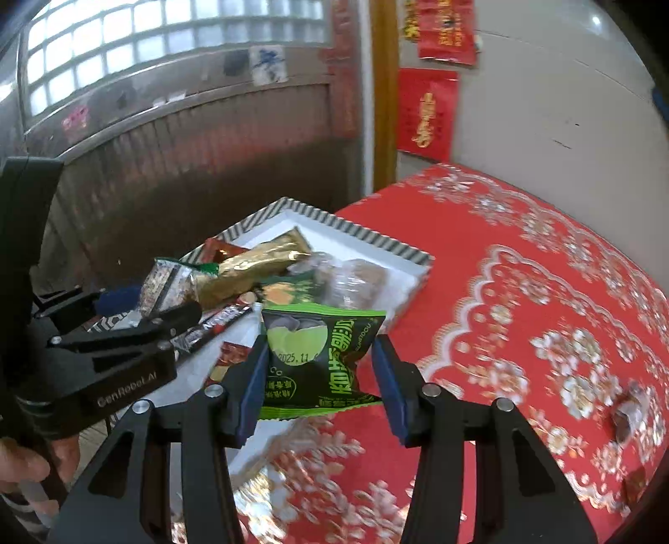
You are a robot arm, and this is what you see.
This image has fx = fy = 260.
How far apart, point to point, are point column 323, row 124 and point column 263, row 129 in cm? 16.2 cm
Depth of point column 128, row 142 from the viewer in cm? 28.3 cm
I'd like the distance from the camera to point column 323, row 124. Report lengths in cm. 53.7 cm
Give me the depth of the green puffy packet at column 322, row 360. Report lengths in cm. 10.2 cm
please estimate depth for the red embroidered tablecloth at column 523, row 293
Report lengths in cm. 24.4 cm
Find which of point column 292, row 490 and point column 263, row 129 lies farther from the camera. point column 263, row 129
